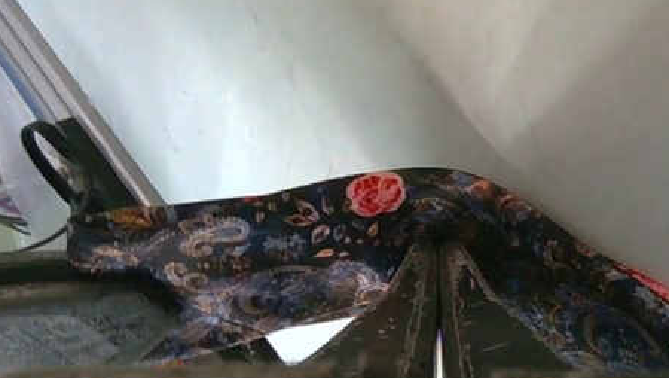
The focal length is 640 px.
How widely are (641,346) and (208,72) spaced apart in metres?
0.17

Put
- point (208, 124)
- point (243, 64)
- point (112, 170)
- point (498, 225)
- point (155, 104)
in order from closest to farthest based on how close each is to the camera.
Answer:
point (498, 225) → point (243, 64) → point (208, 124) → point (155, 104) → point (112, 170)

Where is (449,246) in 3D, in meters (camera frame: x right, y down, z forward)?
(0.025, 0.012, 0.133)

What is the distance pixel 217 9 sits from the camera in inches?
8.05

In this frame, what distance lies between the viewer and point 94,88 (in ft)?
1.10

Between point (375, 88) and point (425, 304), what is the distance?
0.07 meters

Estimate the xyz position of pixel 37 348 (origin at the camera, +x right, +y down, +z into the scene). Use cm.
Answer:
(-5.7, 3.1, 13.6)

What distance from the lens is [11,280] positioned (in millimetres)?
139

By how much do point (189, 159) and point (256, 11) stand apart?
0.10m

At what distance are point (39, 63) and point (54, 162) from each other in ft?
0.19

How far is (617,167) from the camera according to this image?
0.11 m

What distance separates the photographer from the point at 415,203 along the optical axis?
13.4 centimetres

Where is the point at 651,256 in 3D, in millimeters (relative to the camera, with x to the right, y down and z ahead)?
(58, 12, 109)

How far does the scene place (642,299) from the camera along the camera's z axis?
0.358 ft

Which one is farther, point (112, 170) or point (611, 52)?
point (112, 170)

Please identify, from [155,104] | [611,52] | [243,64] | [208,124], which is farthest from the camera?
[155,104]

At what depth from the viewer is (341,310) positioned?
0.469 feet

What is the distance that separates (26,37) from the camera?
15.90 inches

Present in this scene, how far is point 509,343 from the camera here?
83mm

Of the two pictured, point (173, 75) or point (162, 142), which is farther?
point (162, 142)

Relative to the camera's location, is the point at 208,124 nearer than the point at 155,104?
Yes

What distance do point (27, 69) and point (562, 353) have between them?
0.40m

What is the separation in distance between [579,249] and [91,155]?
0.30 metres
